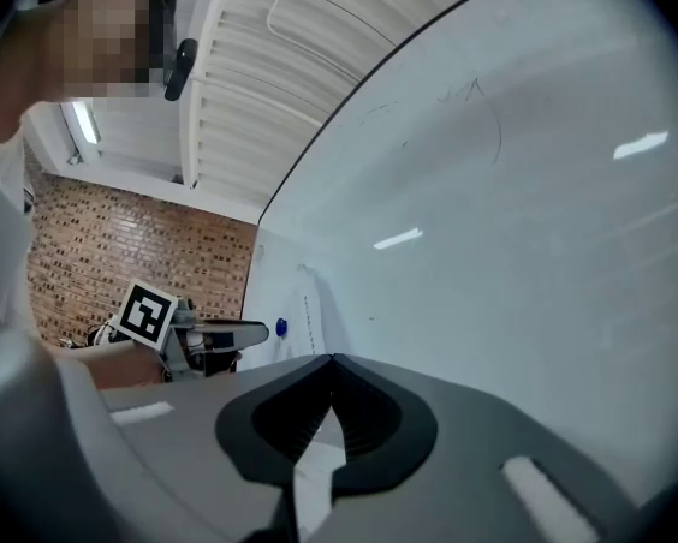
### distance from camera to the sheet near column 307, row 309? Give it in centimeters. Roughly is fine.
23 centimeters

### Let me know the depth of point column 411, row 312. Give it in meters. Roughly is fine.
0.12 meters

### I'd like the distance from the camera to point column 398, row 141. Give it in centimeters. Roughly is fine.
16 centimeters

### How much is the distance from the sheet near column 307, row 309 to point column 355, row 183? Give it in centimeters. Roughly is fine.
17 centimeters

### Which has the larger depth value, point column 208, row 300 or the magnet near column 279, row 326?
Point column 208, row 300

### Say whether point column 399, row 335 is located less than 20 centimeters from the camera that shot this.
Yes

